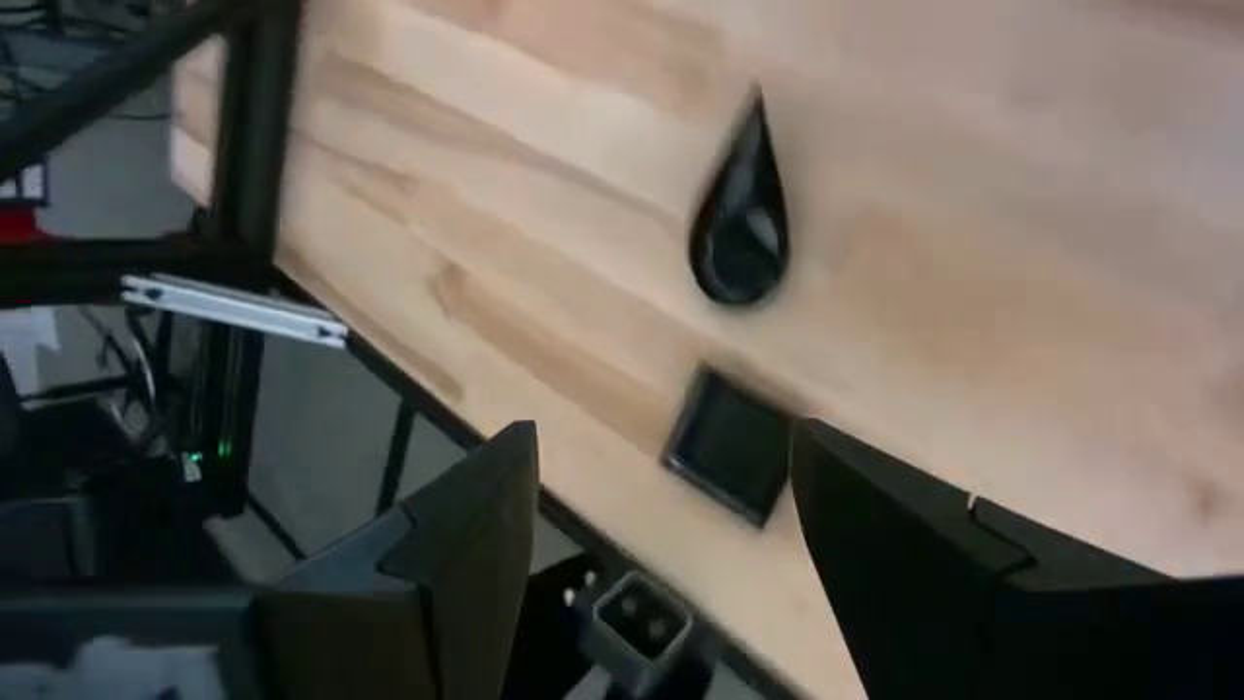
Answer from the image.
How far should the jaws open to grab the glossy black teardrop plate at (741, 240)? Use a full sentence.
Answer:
The real-world width of the glossy black teardrop plate at (741, 240) is close to 37 millimetres.
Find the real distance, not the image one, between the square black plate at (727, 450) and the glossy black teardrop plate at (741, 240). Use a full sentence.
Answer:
As the crow flies, the square black plate at (727, 450) to the glossy black teardrop plate at (741, 240) is 102 millimetres.
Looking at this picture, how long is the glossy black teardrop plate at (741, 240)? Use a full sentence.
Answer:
The overall length of the glossy black teardrop plate at (741, 240) works out to 80 millimetres.
